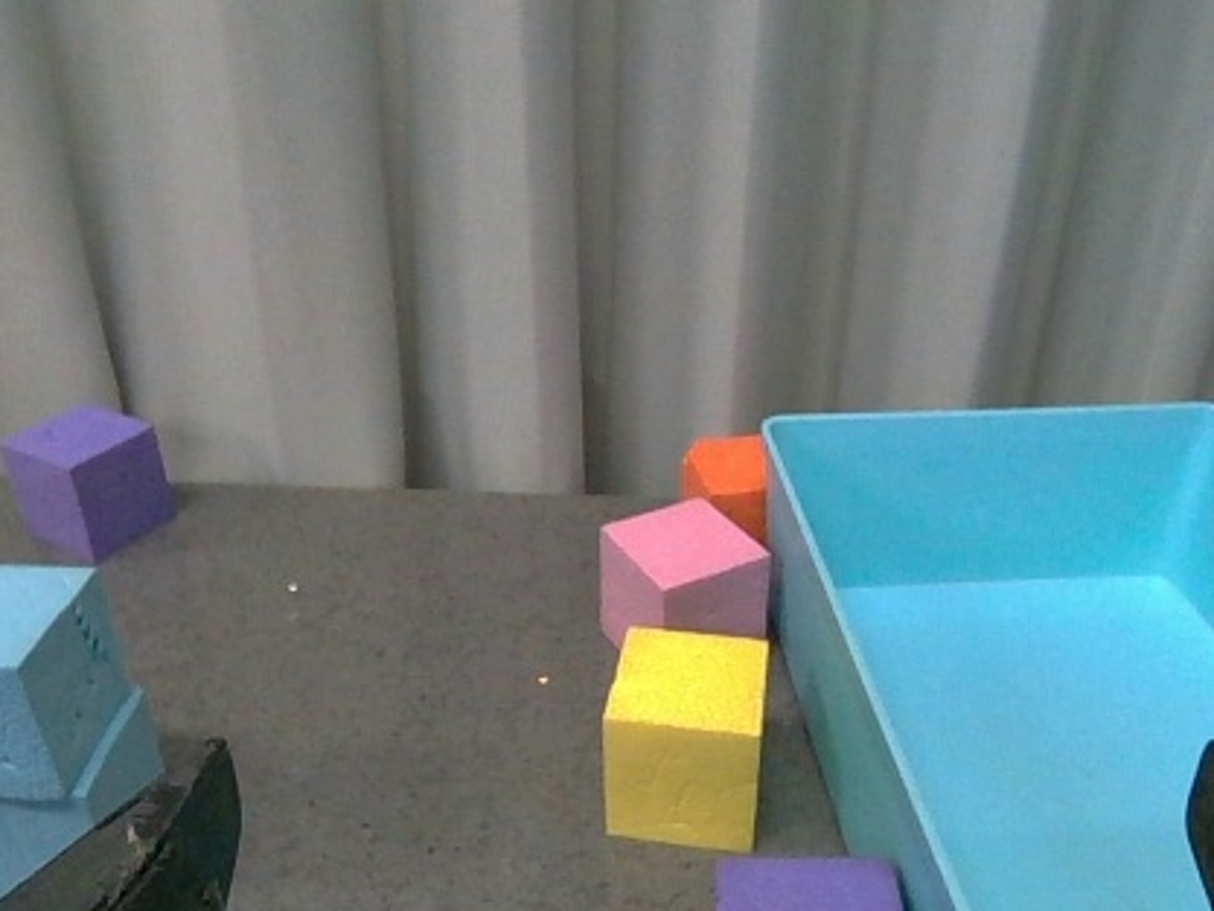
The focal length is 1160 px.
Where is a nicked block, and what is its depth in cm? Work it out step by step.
Location: (91, 490)
Opposite edges: (21, 513), (159, 451)
Apparent size = sqrt((159 - 21)**2 + (513 - 451)**2) = 151 px
Real size ~ 8.4 cm
Depth = focal length * real size / apparent size = 1160 * 8.4 / 151 = 64.5 cm
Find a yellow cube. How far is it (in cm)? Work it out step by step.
Location: (682, 729)
Opposite edges: (672, 841), (693, 632)
Apparent size = sqrt((693 - 672)**2 + (841 - 632)**2) = 210 px
Real size ~ 8.2 cm
Depth = focal length * real size / apparent size = 1160 * 8.2 / 210 = 45.3 cm
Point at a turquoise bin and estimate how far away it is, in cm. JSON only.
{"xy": [1037, 601], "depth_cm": 59.9}
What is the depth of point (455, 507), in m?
0.690
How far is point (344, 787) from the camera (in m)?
0.488
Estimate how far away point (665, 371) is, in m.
0.713
